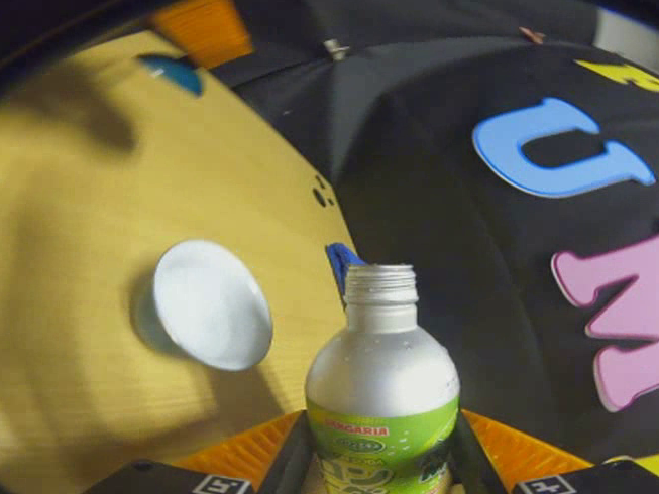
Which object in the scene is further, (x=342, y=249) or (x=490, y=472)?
(x=342, y=249)

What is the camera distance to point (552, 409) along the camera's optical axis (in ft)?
1.094

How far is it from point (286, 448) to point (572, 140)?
70.6cm

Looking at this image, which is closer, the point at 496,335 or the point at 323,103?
the point at 496,335

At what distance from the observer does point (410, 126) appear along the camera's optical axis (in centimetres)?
64.4

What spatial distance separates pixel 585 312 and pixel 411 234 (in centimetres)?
37.6

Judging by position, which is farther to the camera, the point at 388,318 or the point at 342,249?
the point at 342,249

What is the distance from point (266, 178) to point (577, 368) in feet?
1.945

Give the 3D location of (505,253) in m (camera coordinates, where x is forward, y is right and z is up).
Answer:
(0.477, 0.305, 0.001)

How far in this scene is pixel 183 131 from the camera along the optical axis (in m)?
0.269

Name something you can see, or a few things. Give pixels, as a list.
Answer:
- water bottle (381, 403)
- teacup (210, 303)

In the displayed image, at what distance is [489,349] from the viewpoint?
441mm

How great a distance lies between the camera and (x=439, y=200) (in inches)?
23.07

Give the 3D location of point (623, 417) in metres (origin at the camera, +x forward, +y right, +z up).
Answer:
(0.238, 0.499, -0.293)

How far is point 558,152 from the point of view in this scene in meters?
0.446

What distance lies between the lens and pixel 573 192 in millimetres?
418

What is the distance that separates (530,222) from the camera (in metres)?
0.462
